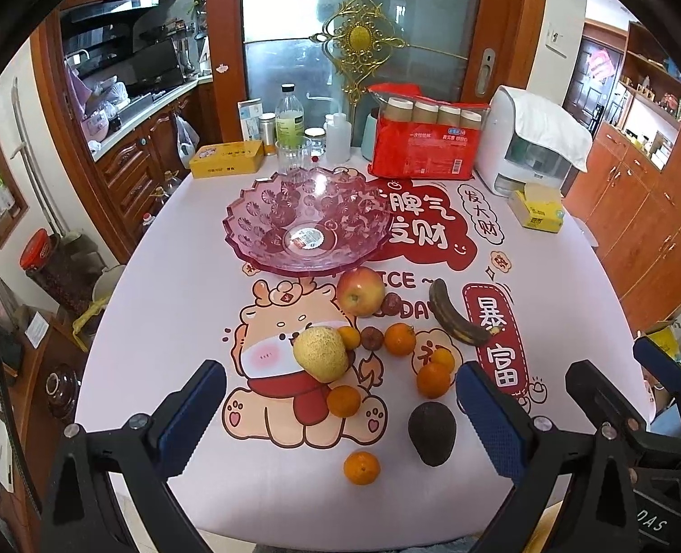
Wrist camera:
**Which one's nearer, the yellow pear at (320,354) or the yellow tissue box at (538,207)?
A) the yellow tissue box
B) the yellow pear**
B)

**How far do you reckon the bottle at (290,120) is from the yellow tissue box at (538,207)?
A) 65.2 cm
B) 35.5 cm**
A)

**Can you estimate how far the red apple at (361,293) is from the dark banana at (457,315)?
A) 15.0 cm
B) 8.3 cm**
A)

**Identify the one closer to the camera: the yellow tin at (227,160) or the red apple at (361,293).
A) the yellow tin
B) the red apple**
B)

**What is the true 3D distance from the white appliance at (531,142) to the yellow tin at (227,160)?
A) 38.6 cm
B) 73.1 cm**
B)

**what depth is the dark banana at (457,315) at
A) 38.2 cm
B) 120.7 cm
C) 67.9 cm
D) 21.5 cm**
A)

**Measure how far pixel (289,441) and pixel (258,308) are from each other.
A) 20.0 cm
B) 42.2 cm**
A)

